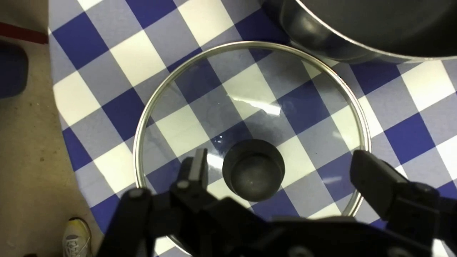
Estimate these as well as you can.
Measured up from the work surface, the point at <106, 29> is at 0.0 cm.
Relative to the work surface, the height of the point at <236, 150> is 3.9 cm.
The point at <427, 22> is 1.6 cm above the work surface.
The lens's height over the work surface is 27.2 cm.
